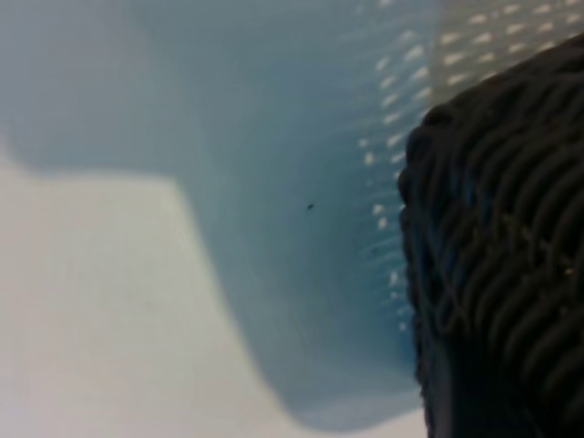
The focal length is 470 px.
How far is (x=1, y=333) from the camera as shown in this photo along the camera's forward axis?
15.4 cm

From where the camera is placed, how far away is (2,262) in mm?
143
